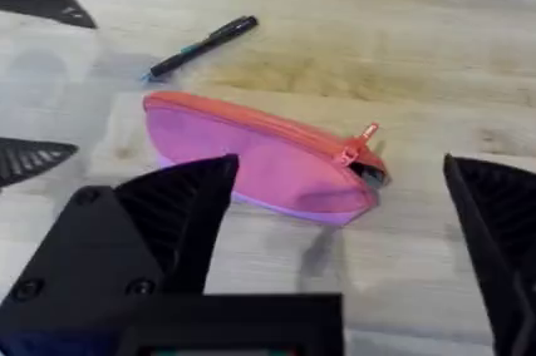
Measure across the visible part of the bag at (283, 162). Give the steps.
True size ≈ 22.7 cm
Opposite edges: (152, 141), (387, 179)
Size in the image = √((387 - 152)² + (179 - 141)²) = 238 px
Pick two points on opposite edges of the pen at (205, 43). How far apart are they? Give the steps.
True size ≈ 14.1 cm
Opposite edges: (141, 78), (255, 17)
Size in the image = √((255 - 141)² + (78 - 17)²) = 129 px
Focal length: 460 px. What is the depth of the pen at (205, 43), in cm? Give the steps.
Distance = focal length · true size / size in the image = 460 · 14.1 / 129 = 50.3 cm
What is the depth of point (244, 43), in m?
0.516
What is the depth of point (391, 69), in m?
0.504
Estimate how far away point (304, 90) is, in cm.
49.5
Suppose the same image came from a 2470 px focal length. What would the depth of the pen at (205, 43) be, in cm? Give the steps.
Distance = focal length · true size / size in the image = 2470 · 14.1 / 129 = 270.0 cm
